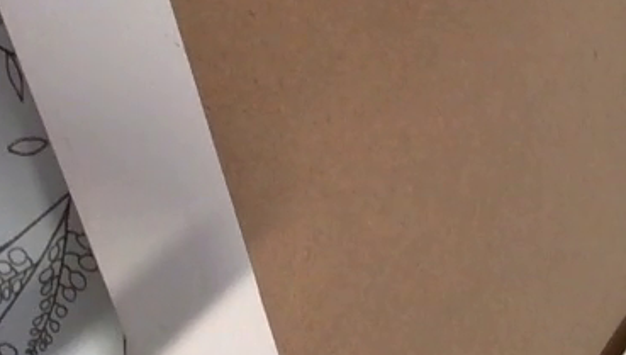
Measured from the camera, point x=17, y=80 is 4 inches away.
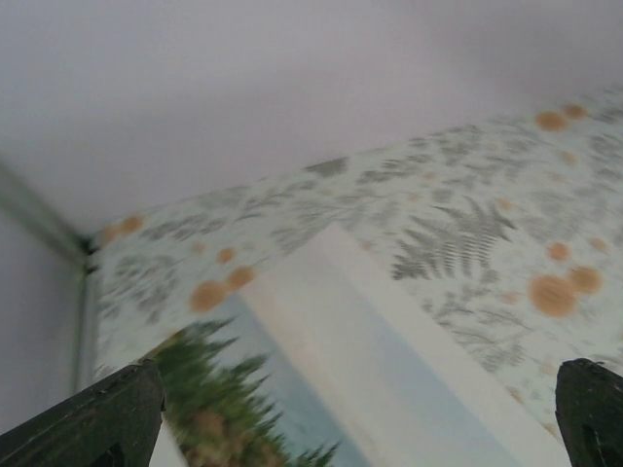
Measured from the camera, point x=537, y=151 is 20 inches away.
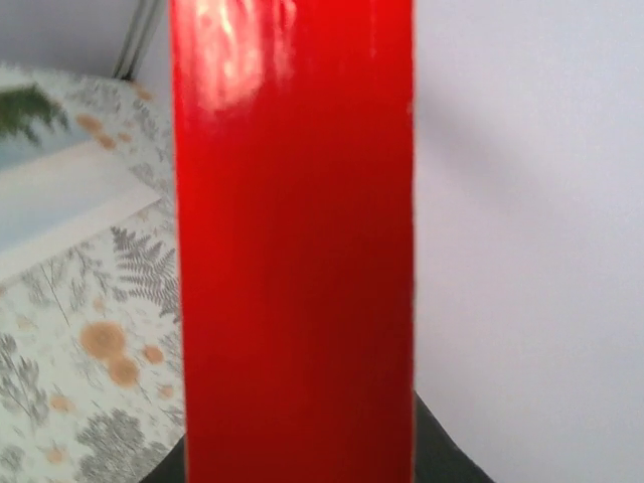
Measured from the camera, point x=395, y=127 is 2 inches away.
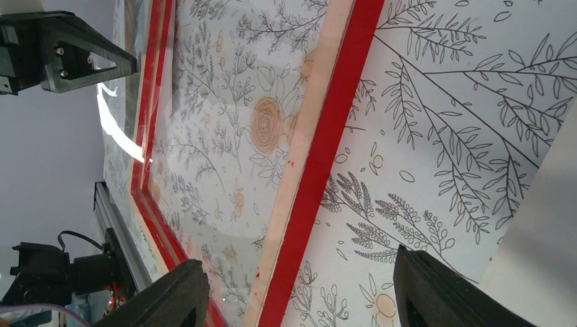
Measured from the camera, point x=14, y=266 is 17 inches away.
